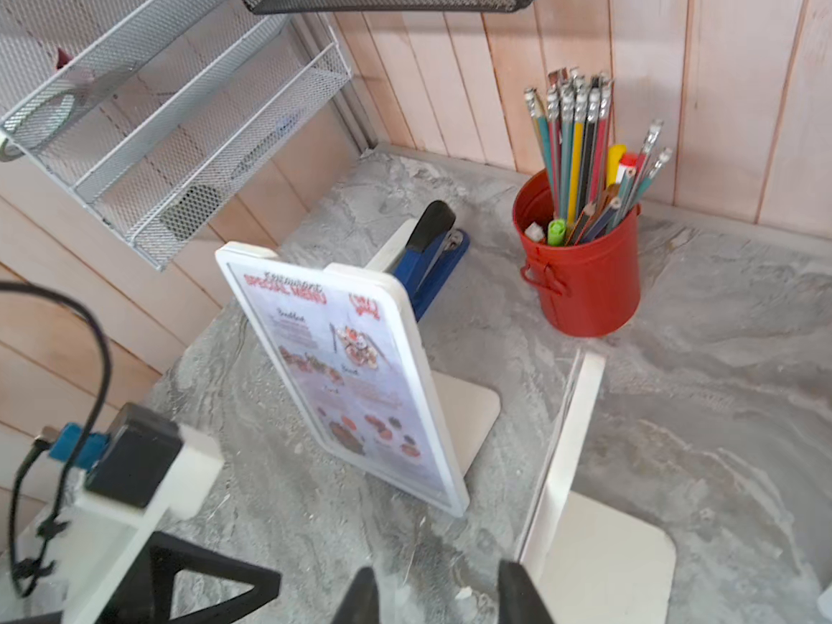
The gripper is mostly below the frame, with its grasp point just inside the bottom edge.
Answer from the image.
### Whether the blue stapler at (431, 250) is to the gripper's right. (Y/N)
N

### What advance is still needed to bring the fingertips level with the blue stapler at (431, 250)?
43 cm

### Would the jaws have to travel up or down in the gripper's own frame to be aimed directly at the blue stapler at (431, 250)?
down

